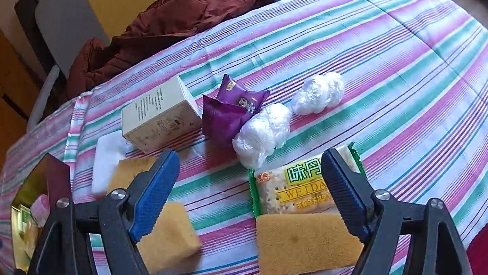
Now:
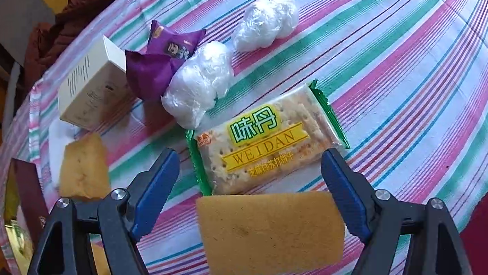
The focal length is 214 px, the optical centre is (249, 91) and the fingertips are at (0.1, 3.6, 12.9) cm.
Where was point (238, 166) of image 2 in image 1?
[289, 200]
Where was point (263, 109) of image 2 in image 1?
[313, 160]
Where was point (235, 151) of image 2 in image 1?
[288, 189]
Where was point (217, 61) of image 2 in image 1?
[282, 120]
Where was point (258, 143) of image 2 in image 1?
[307, 184]
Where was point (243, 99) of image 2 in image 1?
[295, 151]
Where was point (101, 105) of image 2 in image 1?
[163, 134]
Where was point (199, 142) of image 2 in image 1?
[259, 179]
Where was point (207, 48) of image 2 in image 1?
[273, 108]
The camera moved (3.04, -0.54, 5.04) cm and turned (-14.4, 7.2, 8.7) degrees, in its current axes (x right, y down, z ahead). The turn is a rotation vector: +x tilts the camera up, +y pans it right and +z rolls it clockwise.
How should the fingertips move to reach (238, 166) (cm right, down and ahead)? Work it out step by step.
In image 1: (289, 200)
Lens distortion: too large to triangulate
Depth: about 13.7 cm
Right of the camera: about -0.7 cm
Down from the camera: about 5.0 cm
Offset = (right, down, depth) - fingertips = (-0.7, 5.0, 13.7) - (0.1, 3.6, 12.9) = (-0.8, 1.4, 0.8) cm
Would the fingertips close on that exact spot? maybe
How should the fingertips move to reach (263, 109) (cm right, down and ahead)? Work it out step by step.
In image 1: (313, 160)
Lens distortion: too large to triangulate
Depth: about 14.7 cm
Right of the camera = (x - centre x) * depth / focal length = (263 - 249) * 14.7 / 214 = 1.0 cm
Down from the camera = (y - centre y) * depth / focal length = (109 - 91) * 14.7 / 214 = 1.2 cm
Offset = (right, down, depth) - fingertips = (1.0, 1.2, 14.7) - (0.1, 3.6, 12.9) = (0.9, -2.4, 1.8) cm
Would the fingertips close on that exact spot? no
